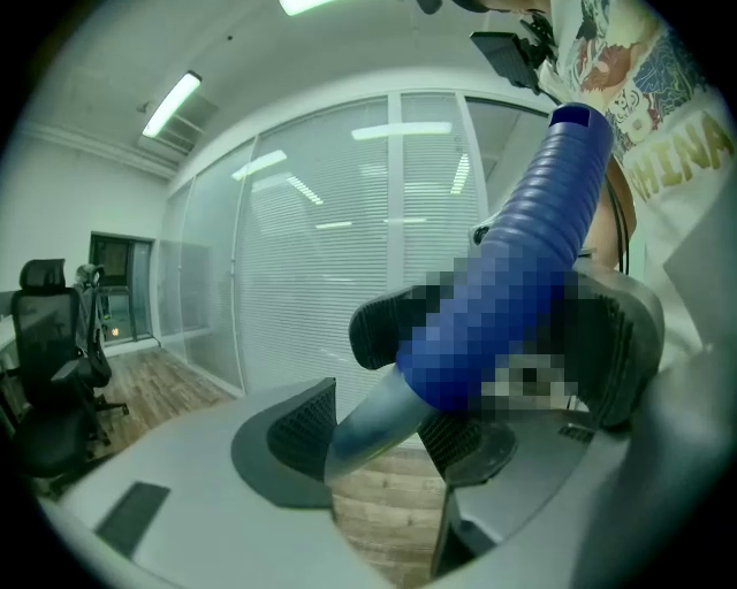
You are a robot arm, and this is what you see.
Guess how far pixel (x=219, y=259) is from the lens. (Unit: cm) ~117.6 cm
Guess how far pixel (x=285, y=276) is from the lens. (Unit: cm) ~102.9 cm
Guess how far pixel (x=268, y=365) is from the lens. (Unit: cm) ~110.0 cm
Guess how far pixel (x=281, y=335) is from the lens. (Unit: cm) ~105.5 cm
